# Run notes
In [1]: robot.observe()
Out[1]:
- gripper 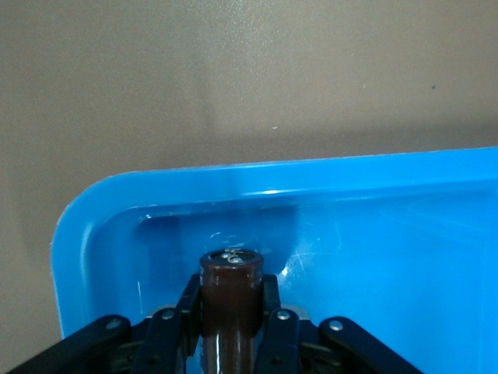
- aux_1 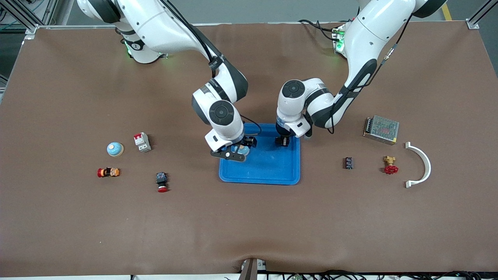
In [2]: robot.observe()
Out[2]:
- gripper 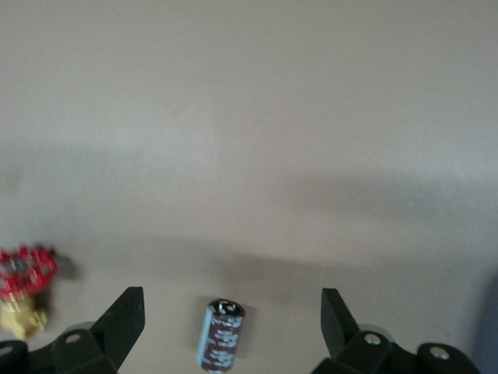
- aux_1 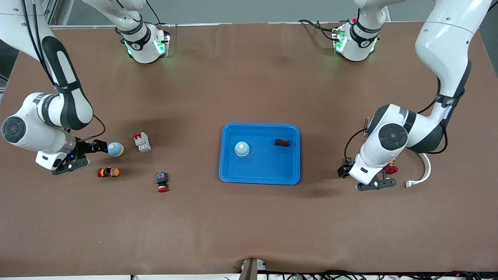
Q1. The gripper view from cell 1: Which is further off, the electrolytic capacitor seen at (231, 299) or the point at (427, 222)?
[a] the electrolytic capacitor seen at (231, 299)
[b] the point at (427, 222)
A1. [b] the point at (427, 222)

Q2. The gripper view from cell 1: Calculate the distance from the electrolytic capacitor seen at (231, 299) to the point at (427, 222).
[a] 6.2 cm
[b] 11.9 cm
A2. [b] 11.9 cm

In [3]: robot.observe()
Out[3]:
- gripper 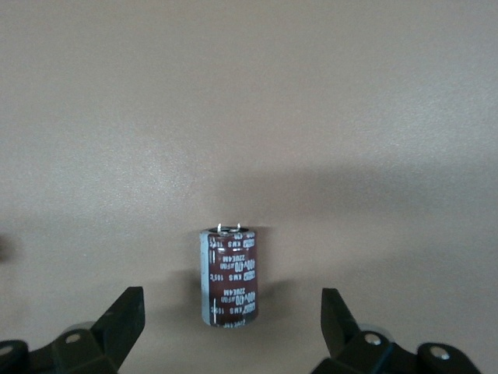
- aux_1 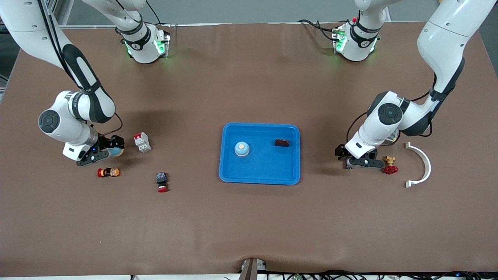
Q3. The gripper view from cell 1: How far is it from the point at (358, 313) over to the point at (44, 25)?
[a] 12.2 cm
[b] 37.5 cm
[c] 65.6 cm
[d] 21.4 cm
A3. [d] 21.4 cm

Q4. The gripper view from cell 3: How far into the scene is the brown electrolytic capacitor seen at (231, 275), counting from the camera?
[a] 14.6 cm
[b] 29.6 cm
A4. [a] 14.6 cm

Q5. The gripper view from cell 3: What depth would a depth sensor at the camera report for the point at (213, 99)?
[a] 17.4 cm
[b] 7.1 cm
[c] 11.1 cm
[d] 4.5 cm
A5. [a] 17.4 cm

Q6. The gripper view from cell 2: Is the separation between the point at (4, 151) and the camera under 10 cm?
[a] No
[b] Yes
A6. [a] No

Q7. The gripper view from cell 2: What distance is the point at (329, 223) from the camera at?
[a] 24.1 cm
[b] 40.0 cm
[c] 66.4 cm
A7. [a] 24.1 cm

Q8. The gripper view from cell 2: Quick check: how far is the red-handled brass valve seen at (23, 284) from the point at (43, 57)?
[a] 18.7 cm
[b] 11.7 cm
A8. [a] 18.7 cm

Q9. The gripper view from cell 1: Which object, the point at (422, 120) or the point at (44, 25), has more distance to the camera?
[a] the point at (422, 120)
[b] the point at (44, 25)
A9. [a] the point at (422, 120)

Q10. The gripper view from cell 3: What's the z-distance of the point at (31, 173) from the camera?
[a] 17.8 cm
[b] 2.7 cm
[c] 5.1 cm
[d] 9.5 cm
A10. [a] 17.8 cm

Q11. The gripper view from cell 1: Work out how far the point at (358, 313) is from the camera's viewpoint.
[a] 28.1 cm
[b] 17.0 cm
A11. [b] 17.0 cm

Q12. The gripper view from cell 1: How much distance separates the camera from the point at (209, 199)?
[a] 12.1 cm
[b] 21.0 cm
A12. [a] 12.1 cm

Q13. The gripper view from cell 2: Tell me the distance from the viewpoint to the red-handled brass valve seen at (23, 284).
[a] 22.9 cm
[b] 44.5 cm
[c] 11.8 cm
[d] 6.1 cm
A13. [a] 22.9 cm

